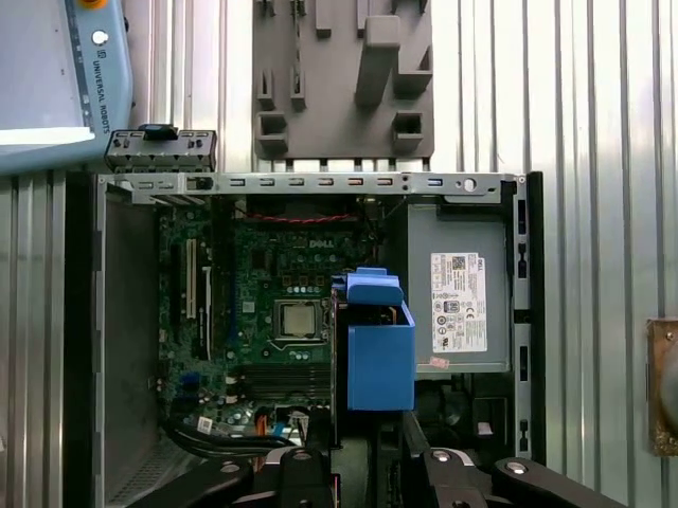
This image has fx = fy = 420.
Which of the spot at x=142, y=481 and the spot at x=461, y=148 is at the greater distance from the camera?
A. the spot at x=461, y=148 B. the spot at x=142, y=481
Answer:
A. the spot at x=461, y=148
What's the distance to the spot at x=194, y=252 from the camera position?
A. 9 inches B. 18 inches C. 2 inches D. 4 inches
Answer:
B. 18 inches
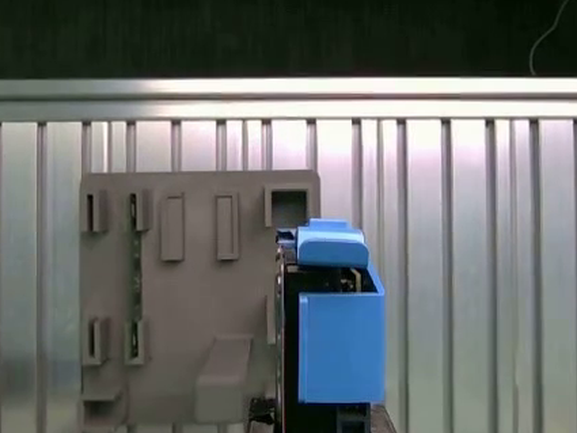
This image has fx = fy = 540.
What's the distance to the spot at x=345, y=46 from the camera position?
A. 25 inches B. 208 inches C. 102 inches D. 51 inches
Answer:
D. 51 inches
